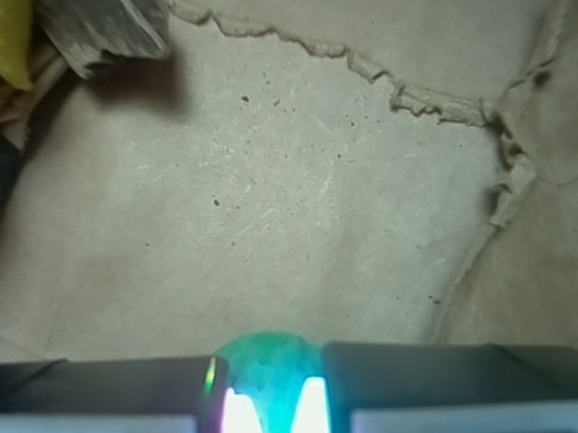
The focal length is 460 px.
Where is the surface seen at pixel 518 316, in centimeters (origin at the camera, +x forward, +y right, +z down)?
(9.6, 4.8, 2.1)

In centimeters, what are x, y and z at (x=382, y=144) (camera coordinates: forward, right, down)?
(10.7, 2.1, -1.7)

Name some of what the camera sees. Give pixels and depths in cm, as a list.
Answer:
- bag floor (294, 164): 10.7 cm

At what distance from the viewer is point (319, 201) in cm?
10.5

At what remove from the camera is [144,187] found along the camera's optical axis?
0.349 feet

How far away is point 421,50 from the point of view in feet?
0.362

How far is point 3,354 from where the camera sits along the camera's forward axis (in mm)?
99

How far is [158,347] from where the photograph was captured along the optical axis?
10.0 cm

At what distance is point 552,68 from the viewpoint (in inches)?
3.93

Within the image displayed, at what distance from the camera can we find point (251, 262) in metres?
0.103

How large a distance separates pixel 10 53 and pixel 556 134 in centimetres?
11.5

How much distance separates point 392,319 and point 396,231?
1.9 cm

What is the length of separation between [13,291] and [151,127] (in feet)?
0.166

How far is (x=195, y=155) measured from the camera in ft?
0.354
